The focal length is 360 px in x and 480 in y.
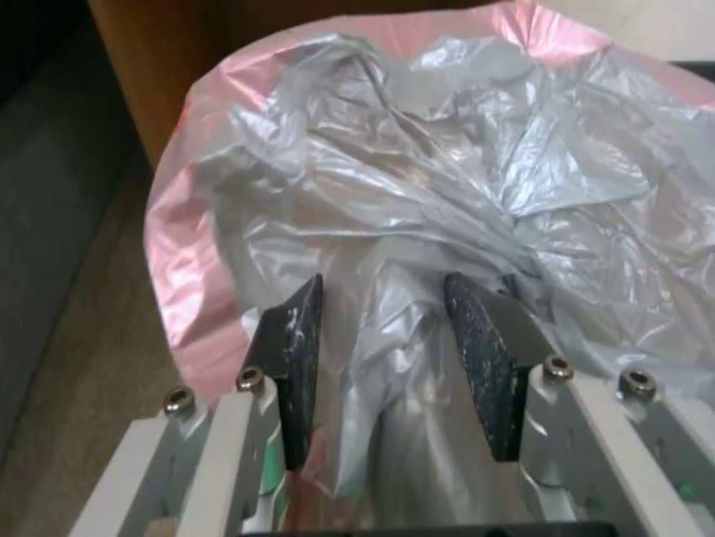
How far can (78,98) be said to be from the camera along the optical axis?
18.57 inches

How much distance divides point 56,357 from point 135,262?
120 mm

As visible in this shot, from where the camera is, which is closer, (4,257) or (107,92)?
(4,257)

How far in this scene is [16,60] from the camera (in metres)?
0.384

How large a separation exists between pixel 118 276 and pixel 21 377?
127mm

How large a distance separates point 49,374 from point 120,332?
78 millimetres

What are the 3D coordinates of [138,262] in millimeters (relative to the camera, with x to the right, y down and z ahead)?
(-295, -13, 485)

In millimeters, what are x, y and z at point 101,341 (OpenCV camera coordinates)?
(-305, 60, 428)

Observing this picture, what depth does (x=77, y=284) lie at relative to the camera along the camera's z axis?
1.530 feet

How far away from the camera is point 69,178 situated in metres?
0.462

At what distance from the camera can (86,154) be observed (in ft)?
1.608

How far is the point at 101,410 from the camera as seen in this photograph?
0.390 meters

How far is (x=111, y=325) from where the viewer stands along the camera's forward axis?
1.440 feet

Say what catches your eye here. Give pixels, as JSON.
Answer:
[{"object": "garbage bag", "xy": [447, 193]}]

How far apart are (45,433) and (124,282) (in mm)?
151

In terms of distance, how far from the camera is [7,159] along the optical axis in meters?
0.381
